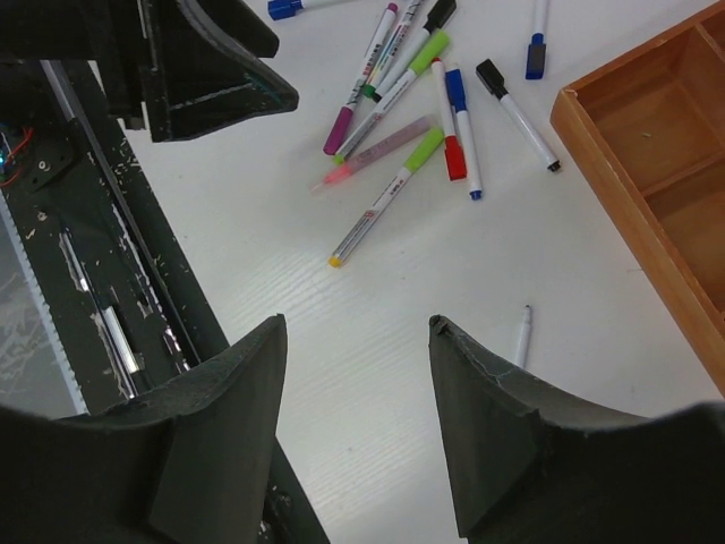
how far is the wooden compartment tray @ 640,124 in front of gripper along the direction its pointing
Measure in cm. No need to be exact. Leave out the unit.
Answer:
20
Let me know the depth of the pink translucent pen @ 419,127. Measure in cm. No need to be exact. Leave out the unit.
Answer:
36
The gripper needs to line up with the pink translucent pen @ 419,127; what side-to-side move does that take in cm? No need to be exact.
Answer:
5 right
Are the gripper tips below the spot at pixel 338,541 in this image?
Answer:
no
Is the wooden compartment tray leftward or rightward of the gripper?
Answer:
right
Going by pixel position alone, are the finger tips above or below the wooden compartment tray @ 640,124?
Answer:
below
